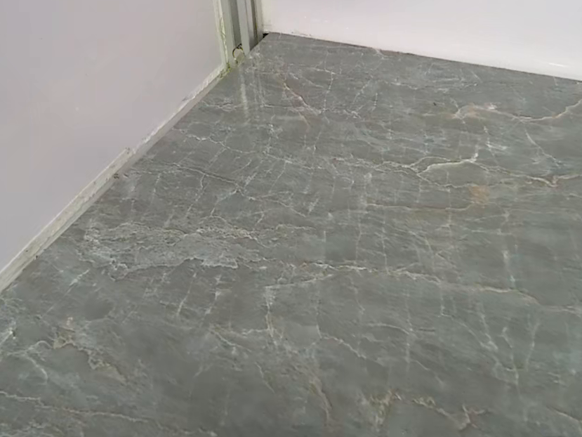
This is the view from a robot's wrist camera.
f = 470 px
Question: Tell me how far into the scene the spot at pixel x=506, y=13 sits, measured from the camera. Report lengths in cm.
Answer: Depth: 40 centimeters.

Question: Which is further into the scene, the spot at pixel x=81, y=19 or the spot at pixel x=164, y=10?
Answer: The spot at pixel x=164, y=10, by depth.

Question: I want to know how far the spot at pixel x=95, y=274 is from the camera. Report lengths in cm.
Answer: I'd estimate 27 centimeters.

